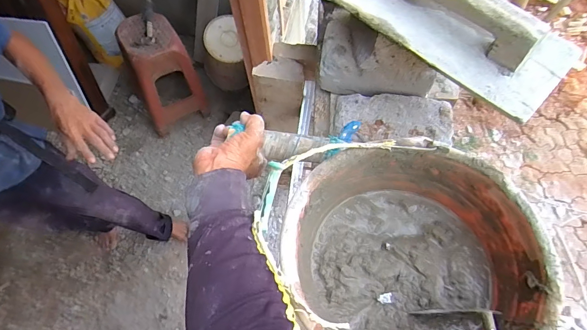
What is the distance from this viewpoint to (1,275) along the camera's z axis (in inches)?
70.73

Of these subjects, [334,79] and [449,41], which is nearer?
[449,41]

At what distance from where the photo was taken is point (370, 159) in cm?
44.4

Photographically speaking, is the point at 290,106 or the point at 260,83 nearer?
the point at 260,83

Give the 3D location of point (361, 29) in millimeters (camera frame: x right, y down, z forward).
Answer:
(112, -224, 589)

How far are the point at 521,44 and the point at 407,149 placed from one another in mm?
172

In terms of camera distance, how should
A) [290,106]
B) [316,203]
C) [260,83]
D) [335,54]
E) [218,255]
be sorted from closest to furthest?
1. [218,255]
2. [316,203]
3. [335,54]
4. [260,83]
5. [290,106]

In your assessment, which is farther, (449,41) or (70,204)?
(70,204)

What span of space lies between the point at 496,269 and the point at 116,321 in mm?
1832

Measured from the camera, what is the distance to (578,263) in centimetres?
154.0

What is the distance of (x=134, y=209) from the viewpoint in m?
1.471

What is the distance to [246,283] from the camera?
35.2 centimetres

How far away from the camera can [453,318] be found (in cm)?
42.4

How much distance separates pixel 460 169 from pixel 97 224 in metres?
1.850

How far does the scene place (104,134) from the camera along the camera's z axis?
33.64 inches

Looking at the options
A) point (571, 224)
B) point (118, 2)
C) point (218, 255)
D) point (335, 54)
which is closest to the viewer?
point (218, 255)

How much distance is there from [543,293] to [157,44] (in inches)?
69.43

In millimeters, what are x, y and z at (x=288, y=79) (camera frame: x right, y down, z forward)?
(-10, -191, 799)

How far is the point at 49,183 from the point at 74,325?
0.977 meters

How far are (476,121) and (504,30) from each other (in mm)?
1688

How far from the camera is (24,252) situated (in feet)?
6.072

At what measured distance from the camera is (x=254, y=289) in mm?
350

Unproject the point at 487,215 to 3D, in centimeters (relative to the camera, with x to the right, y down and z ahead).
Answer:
(23.8, 6.3, 43.9)
